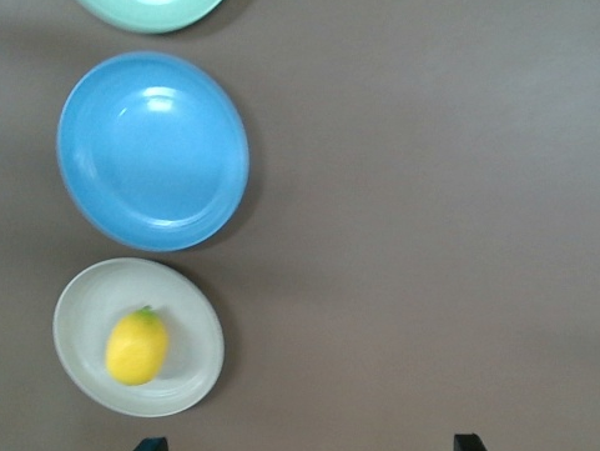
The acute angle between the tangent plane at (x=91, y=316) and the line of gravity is 75°.
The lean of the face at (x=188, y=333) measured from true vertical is 84°.
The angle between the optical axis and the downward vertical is 14°.
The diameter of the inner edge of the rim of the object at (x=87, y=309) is 19cm.
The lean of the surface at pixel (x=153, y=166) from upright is 89°.
